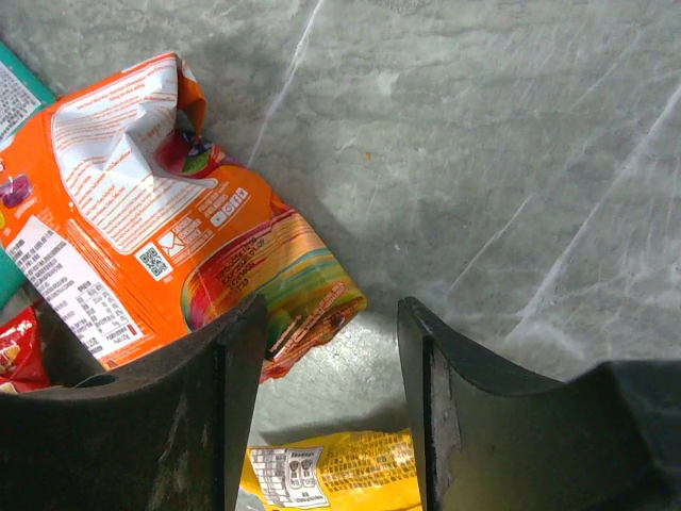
To reach the orange packet at <143, 233>, the hand has to go left.
The yellow packet at <363, 471> appears at a camera distance of 14.4 centimetres.
Measured along the approach axis, the fingertips are short of the orange packet at <143, 233> by 1.0 centimetres.
For the fingers to line up with the yellow packet at <363, 471>, the hand should shift 0.8 centimetres right.
